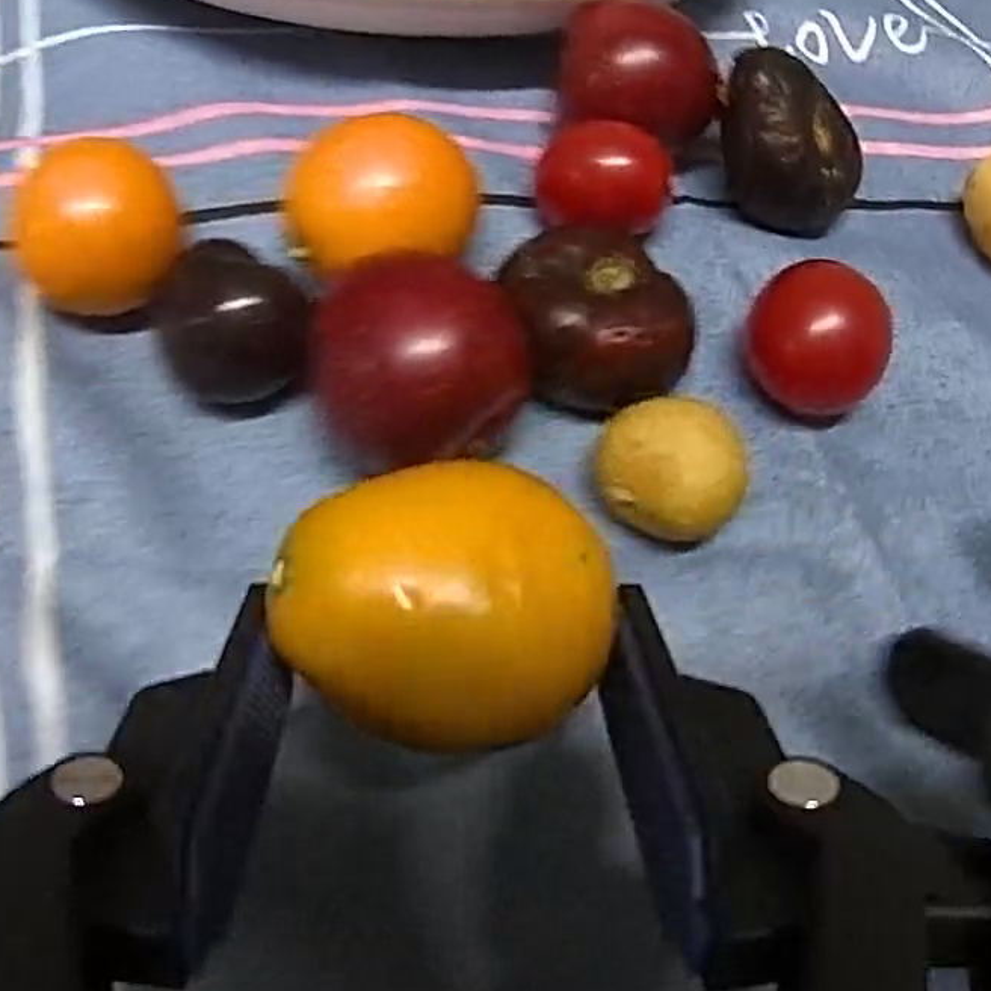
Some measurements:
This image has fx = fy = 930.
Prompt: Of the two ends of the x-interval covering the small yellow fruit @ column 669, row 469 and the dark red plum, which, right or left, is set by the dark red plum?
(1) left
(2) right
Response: 1

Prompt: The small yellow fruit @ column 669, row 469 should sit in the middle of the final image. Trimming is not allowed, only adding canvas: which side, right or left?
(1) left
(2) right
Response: 2

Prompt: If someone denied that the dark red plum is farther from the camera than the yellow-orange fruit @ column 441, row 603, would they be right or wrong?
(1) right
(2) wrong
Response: 2

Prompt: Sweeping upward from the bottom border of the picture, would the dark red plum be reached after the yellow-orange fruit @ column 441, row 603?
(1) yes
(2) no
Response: 1

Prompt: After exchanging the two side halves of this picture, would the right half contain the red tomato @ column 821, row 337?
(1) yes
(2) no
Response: 2

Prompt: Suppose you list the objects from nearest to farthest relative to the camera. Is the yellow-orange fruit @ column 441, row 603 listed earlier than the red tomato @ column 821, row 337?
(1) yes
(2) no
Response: 1

